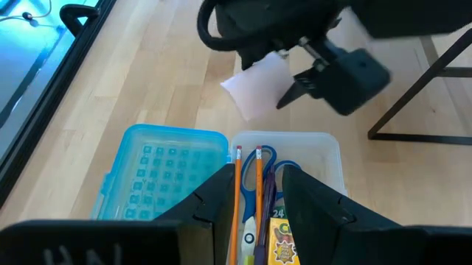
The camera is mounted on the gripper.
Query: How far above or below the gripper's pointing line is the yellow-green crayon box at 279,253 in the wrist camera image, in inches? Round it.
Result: down: 5
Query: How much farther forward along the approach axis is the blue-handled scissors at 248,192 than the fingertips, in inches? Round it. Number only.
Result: 6
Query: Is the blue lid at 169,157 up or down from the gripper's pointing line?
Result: down
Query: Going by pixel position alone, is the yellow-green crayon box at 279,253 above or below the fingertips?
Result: Below.
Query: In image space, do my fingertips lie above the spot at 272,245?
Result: Yep.
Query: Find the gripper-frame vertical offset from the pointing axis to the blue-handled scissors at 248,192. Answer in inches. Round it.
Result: down: 4
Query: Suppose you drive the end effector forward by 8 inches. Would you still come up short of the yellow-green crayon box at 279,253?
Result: Nope.
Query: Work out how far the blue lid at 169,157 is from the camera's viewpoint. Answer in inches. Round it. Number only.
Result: 13
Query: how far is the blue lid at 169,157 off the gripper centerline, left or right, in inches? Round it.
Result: left: 4
